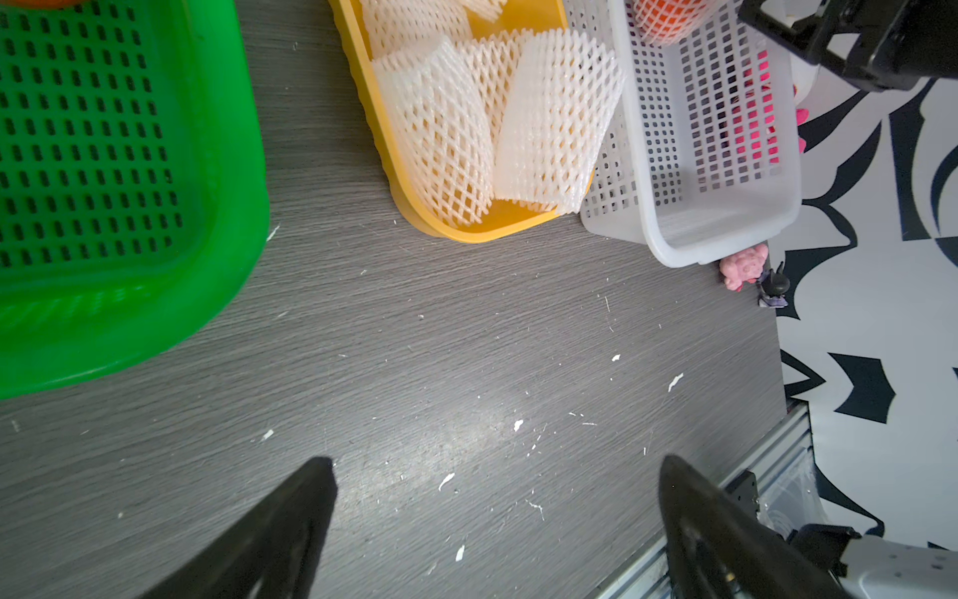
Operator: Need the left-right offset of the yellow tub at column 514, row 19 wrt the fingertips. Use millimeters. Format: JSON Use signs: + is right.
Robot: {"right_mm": 21}
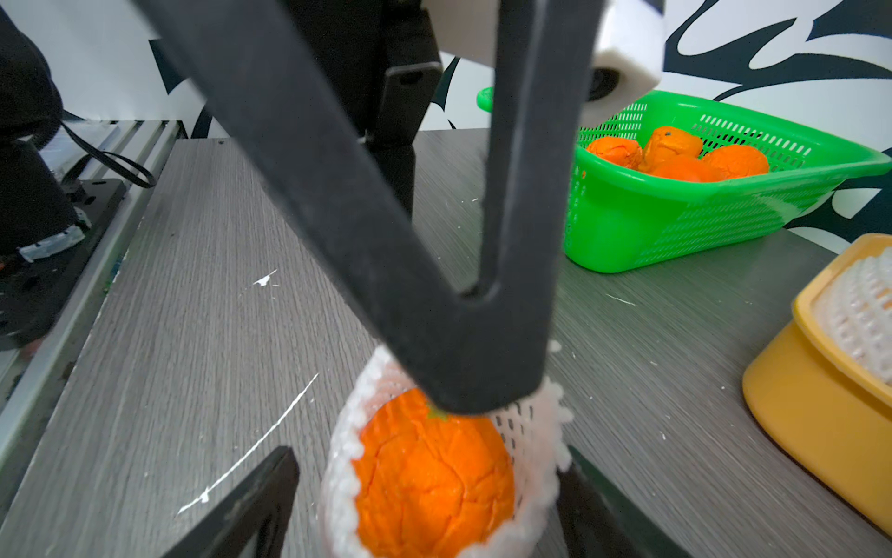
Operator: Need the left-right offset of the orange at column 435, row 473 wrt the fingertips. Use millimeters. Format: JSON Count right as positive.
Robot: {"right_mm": 1}
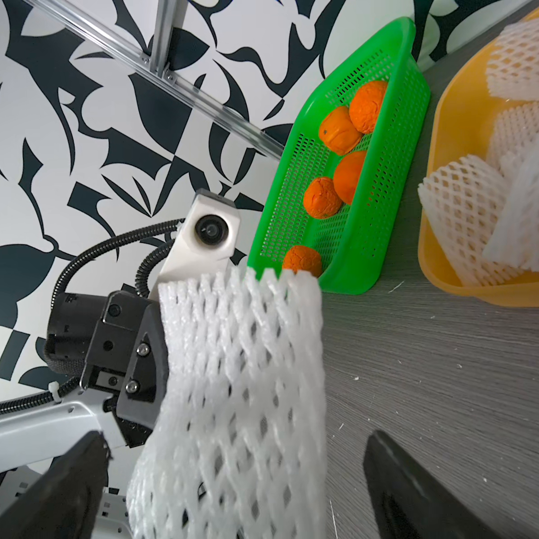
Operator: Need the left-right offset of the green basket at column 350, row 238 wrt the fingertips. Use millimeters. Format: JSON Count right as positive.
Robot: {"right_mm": 120}
